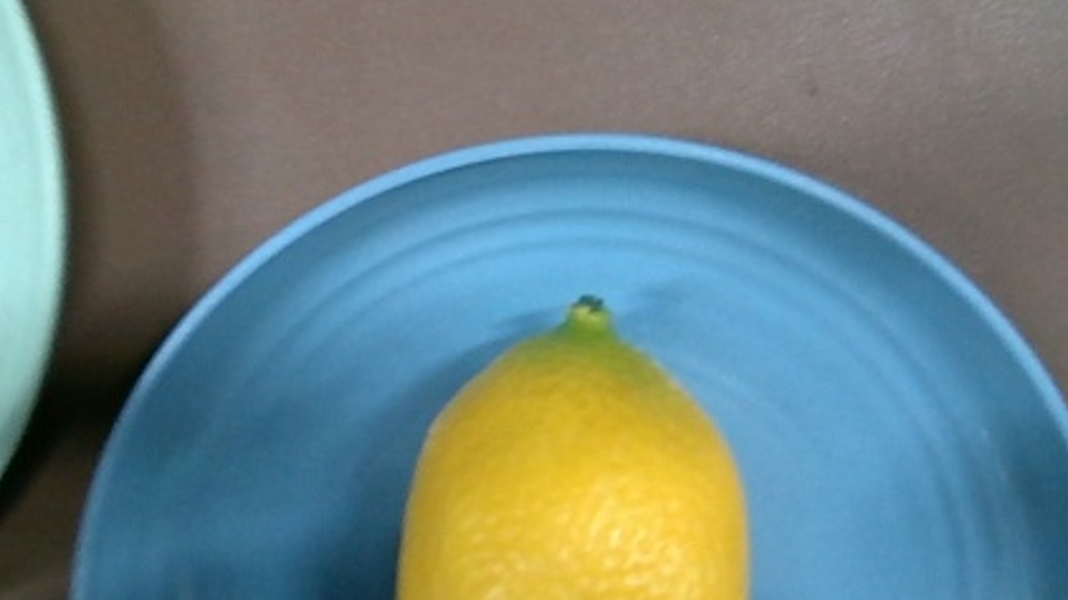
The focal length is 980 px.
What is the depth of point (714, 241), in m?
0.180
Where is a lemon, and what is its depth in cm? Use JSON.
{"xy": [573, 575], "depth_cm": 14.3}
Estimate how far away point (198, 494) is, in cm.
18.9
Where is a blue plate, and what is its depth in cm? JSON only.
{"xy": [919, 462], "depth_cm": 18.6}
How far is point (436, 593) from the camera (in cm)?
14.9
